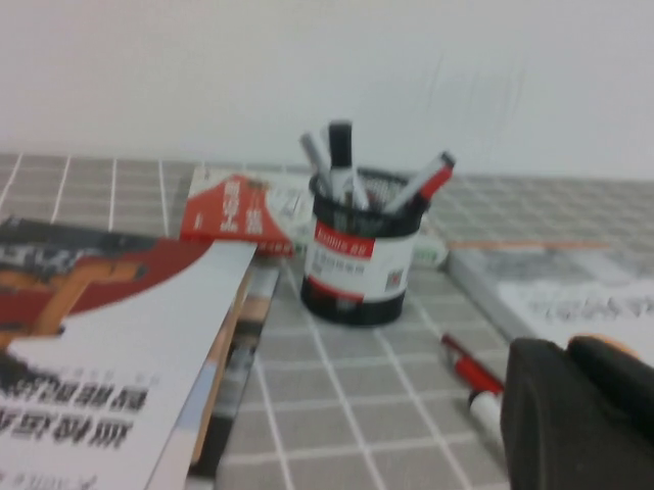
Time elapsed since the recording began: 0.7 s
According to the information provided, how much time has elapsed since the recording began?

The time elapsed since the recording began is 0.7 s.

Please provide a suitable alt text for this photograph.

A black cup with a red and white label holds several pens on a grey tiled surface, surrounded by printed items.

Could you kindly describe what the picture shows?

The picture shows a grey tiled surface bearing a dark cup filled with pens, a red and white pen-like object lying at the right, and several flat printed items, with dark gripper parts visible at the lower right.

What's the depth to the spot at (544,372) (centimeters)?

9.3

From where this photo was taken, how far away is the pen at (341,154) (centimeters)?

43.2

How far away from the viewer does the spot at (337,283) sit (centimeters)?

45.5

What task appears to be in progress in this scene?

Possibly placing pens in a cup

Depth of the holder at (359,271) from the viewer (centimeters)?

44.6

